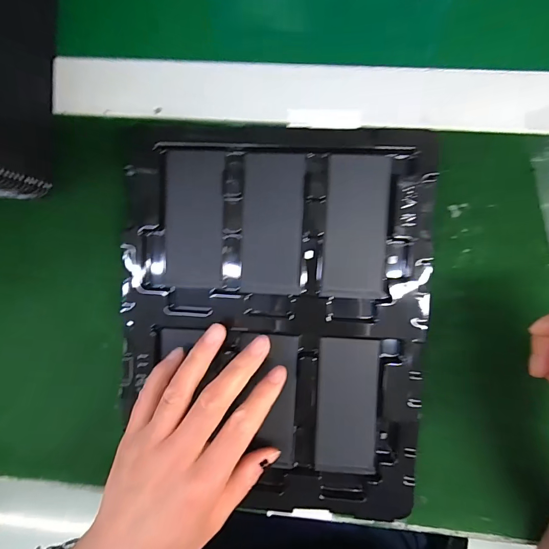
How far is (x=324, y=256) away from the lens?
0.254 m

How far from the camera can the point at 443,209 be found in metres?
0.252

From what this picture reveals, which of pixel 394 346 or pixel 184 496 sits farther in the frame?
pixel 394 346

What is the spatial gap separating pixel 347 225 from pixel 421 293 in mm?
72

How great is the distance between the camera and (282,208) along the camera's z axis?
0.253 m

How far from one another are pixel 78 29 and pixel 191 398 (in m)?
0.295

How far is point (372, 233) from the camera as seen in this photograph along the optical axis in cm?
24.9

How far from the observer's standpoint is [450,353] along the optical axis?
0.852ft

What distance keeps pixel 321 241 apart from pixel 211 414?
0.137 m

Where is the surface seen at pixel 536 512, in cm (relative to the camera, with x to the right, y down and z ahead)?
(18.4, 16.7, 24.8)

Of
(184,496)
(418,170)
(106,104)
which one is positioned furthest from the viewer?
(106,104)

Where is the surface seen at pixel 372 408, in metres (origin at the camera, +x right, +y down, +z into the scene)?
(0.071, 0.097, 0.256)

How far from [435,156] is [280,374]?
182 mm

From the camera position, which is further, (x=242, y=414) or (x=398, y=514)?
(x=398, y=514)

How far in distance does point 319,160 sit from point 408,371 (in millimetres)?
161

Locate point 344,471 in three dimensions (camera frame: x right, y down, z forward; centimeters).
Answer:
(5.2, 14.5, 26.0)

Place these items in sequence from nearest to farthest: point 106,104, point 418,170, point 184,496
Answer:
point 184,496 → point 418,170 → point 106,104

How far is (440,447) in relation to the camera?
26.9cm

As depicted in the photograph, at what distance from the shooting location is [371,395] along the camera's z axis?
0.835ft

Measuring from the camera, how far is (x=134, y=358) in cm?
26.3

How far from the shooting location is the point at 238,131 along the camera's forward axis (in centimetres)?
26.1

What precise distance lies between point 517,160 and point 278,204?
169 mm
